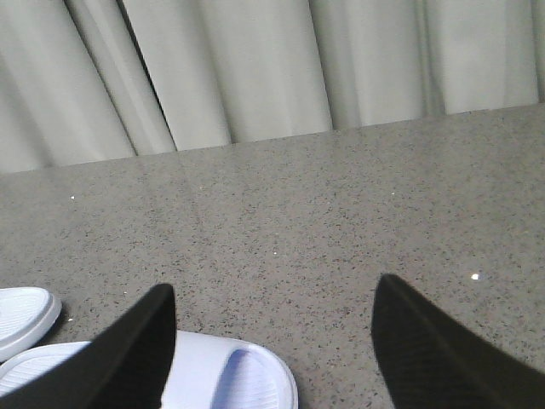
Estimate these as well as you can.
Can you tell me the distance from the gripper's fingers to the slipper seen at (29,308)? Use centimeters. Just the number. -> 35.7
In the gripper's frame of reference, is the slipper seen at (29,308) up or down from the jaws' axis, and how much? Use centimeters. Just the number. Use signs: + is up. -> -16.1
